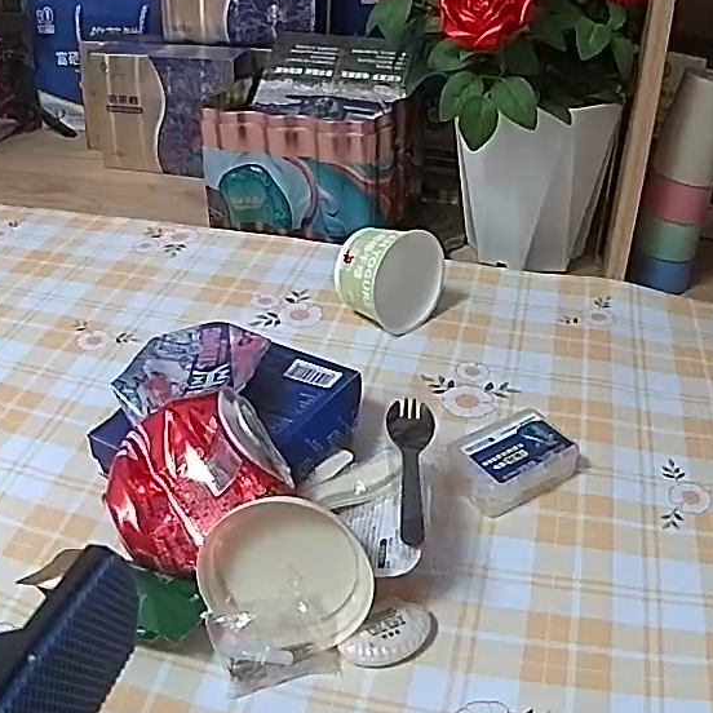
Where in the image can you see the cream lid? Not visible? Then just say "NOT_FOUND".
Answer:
282,576
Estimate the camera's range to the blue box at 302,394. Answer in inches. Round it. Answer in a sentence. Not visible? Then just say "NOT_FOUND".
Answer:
The camera is 20in from the blue box at 302,394.
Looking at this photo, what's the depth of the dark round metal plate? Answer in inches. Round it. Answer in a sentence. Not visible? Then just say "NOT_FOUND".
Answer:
NOT_FOUND
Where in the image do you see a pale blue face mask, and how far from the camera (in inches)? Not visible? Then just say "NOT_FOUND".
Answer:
NOT_FOUND
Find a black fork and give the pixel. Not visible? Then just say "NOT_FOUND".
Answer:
411,460
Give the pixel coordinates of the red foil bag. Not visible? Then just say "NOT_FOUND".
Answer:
173,485
